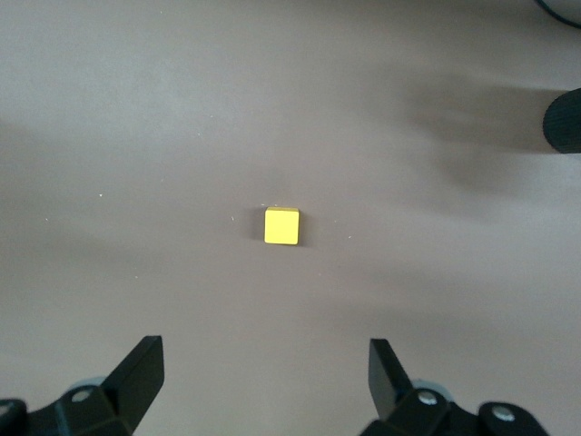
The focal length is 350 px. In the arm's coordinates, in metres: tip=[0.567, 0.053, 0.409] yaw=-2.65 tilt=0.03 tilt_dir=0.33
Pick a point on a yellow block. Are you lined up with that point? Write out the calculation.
Yellow block: at (281, 220)
Going straight down, the gripper lands at: (289, 232)
Error right in the image: about -0.012 m
Error up in the image: about 0.018 m
Image right, in the arm's axes = (cos(yaw), sin(yaw)) = (cos(-2.65), sin(-2.65)) = (-0.882, -0.472)
Image up, in the arm's axes = (-sin(yaw), cos(yaw)) = (0.472, -0.882)
Move = error right * image right + error up * image up = -0.012 * (-0.882, -0.472) + 0.018 * (0.472, -0.882) = (0.019, -0.010) m
New position = tip + move = (0.567, 0.053) + (0.019, -0.010) = (0.586, 0.043) m
Length of the move = sqrt(0.019^2 + (-0.010)^2) = 0.021 m
Lined up (within 0.02 m)? 0.021 >= 0.02, so no
